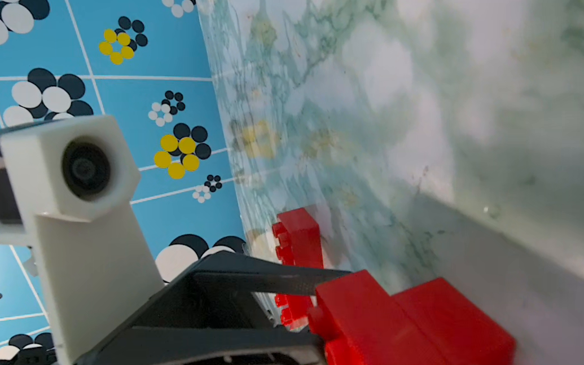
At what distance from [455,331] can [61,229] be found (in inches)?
5.21

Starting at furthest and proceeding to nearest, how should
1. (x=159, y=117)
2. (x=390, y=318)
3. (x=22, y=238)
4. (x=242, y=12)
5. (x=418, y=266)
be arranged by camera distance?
(x=159, y=117)
(x=242, y=12)
(x=22, y=238)
(x=418, y=266)
(x=390, y=318)

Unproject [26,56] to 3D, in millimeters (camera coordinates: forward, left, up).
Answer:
(583, 360, 156)

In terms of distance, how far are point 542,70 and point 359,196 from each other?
3.60 inches

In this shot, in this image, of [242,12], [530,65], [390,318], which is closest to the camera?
[530,65]

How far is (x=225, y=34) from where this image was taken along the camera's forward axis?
1.238 ft

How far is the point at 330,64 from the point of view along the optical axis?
0.158m

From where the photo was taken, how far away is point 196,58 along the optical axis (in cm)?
65.0

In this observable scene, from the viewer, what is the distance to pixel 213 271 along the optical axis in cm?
16.8

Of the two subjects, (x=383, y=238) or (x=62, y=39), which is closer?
(x=383, y=238)

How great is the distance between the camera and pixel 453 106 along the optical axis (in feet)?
0.311

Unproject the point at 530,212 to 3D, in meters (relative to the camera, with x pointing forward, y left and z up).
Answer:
(0.077, -0.052, -0.006)

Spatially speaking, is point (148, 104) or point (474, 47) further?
point (148, 104)

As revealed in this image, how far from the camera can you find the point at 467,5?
3.38 inches

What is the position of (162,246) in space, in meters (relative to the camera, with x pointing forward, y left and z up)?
(0.705, 0.230, -0.113)

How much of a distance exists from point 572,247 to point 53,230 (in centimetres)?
15.2

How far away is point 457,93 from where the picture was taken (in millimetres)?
93

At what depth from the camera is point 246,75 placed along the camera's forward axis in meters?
0.327

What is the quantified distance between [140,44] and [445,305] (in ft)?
2.047

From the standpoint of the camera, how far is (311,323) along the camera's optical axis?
122 millimetres

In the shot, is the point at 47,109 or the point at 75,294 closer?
the point at 75,294

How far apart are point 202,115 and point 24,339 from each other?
489 millimetres

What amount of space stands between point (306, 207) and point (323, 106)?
0.237ft
